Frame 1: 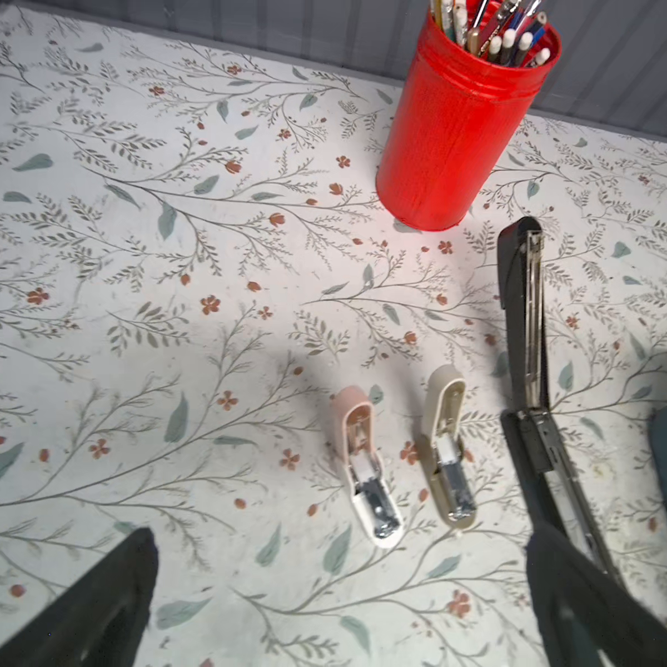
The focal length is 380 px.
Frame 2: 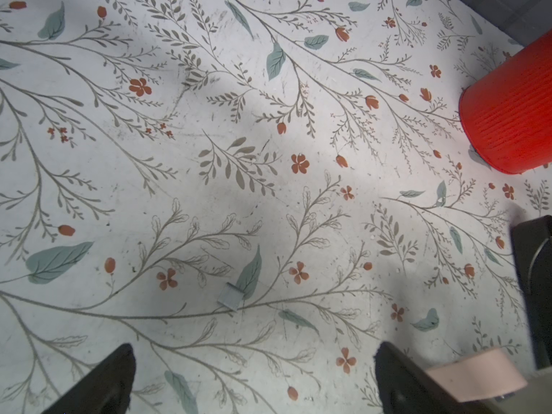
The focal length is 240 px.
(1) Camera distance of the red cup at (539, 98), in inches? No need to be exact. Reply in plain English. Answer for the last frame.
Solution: Roughly 8 inches from the viewpoint.
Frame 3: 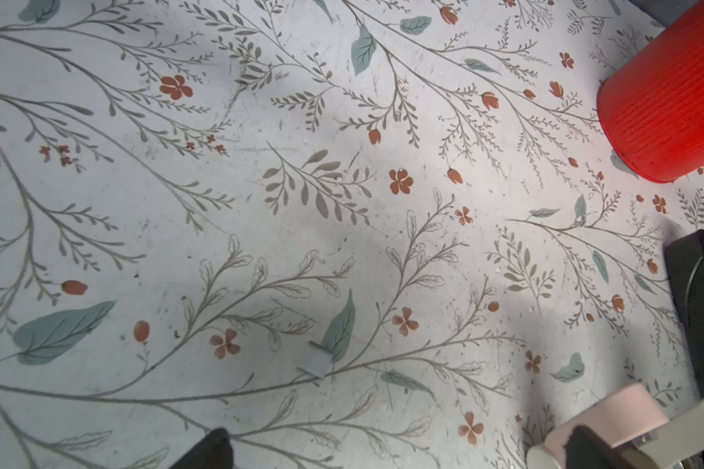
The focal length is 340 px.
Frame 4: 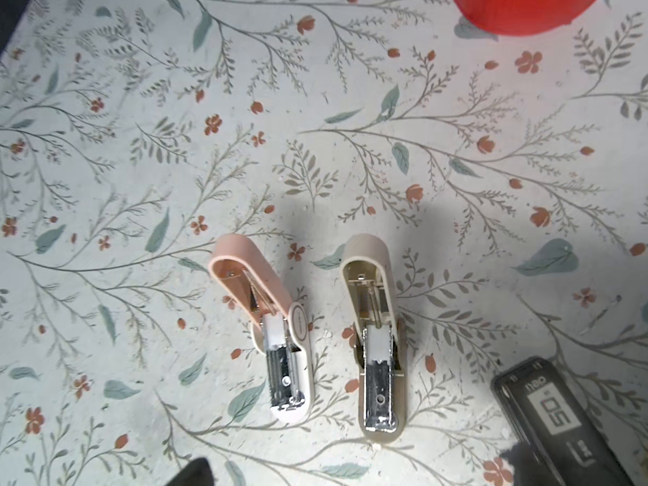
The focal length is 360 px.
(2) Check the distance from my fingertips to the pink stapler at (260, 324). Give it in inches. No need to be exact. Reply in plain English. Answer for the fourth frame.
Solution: About 6 inches from the pink stapler at (260, 324).
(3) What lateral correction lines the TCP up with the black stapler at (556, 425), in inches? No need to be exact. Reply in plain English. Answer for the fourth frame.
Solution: For the black stapler at (556, 425): 3 inches right.
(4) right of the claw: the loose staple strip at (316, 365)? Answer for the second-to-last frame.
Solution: no
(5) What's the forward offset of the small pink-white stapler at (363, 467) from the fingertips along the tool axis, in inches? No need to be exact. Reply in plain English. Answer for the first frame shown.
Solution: 5 inches more.
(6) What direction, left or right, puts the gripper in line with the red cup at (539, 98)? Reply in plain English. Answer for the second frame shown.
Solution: Going by the photo, right.
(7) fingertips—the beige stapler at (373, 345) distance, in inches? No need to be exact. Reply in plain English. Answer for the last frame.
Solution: Distance is 4 inches.
